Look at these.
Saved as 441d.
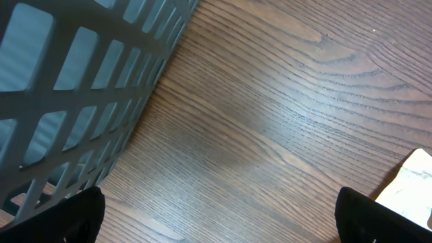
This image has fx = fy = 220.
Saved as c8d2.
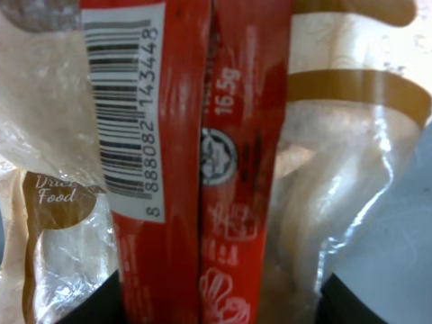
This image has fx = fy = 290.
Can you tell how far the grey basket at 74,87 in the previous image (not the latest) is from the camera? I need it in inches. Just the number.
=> 3.7
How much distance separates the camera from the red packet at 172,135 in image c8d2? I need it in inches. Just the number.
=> 2.3
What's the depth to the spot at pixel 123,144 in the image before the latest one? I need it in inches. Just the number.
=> 9.7
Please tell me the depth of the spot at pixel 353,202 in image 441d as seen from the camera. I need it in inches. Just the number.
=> 3.1
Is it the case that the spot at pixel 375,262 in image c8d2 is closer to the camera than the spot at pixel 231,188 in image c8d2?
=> No
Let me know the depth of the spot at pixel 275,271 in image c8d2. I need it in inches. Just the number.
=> 2.9
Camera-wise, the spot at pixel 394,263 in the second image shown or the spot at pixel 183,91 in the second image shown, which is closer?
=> spot at pixel 183,91 in the second image shown
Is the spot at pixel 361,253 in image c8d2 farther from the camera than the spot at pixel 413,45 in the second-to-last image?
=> No
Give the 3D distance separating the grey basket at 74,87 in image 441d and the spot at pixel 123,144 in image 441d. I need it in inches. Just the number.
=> 6.4
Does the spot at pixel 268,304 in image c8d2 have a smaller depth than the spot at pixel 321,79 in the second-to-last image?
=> Yes
